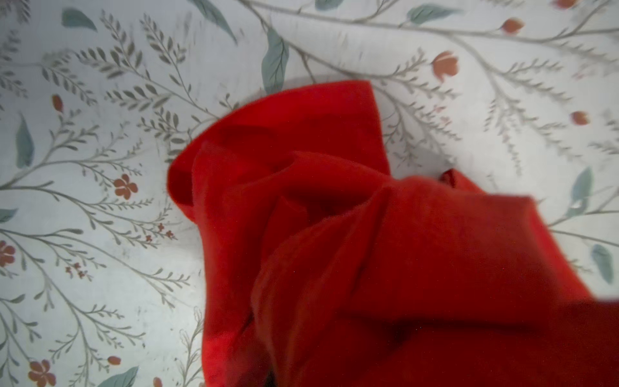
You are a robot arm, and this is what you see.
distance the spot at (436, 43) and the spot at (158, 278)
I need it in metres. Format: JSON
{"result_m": 0.212}

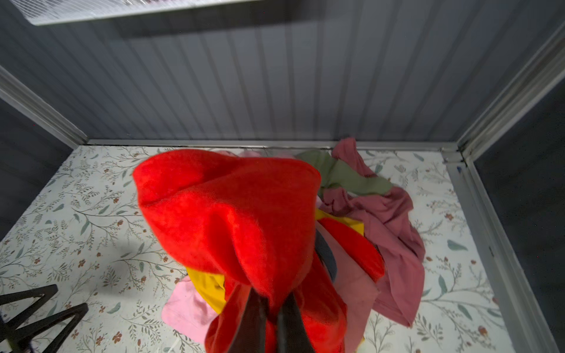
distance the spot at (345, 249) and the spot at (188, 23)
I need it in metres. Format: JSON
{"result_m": 0.468}

